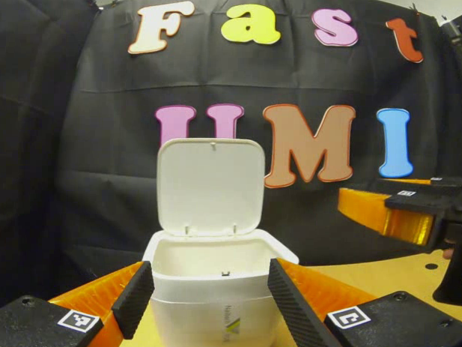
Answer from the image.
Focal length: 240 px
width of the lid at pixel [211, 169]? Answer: 0.192 m
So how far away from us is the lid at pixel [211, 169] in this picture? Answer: 0.409 m
